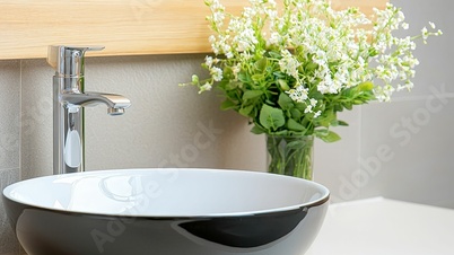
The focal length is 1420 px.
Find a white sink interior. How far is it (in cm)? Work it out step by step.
Pixel: (166, 192)
Edges: (3, 192), (326, 192)
Size in pixels = 326 − 3 = 323 px
Physical size ≈ 44.0 cm
Depth = focal length × physical size ÷ size in pixels = 1420 × 44.0 ÷ 323 = 193.4 cm
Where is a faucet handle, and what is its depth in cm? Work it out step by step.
Pixel: (69, 59)
Edges: (49, 62), (104, 47)
Size in pixels = √((104 − 49)² + (62 − 47)²) = 57 px
Physical size ≈ 7.6 cm
Depth = focal length × physical size ÷ size in pixels = 1420 × 7.6 ÷ 57 = 189.3 cm
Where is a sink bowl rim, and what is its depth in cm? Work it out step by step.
Pixel: (124, 216)
Edges: (2, 193), (328, 195)
Size in pixels = √((328 − 2)² + (195 − 193)²) = 326 px
Physical size ≈ 40.2 cm
Depth = focal length × physical size ÷ size in pixels = 1420 × 40.2 ÷ 326 = 175.1 cm
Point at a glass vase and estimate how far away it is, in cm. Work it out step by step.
Pixel: (290, 156)
Edges: (265, 147), (312, 164)
Size in pixels = √((312 − 265)² + (164 − 147)²) = 50 px
Physical size ≈ 7.3 cm
Depth = focal length × physical size ÷ size in pixels = 1420 × 7.3 ÷ 50 = 207.3 cm
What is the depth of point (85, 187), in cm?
190.2
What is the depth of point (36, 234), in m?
1.705
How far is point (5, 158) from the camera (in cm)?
194.6
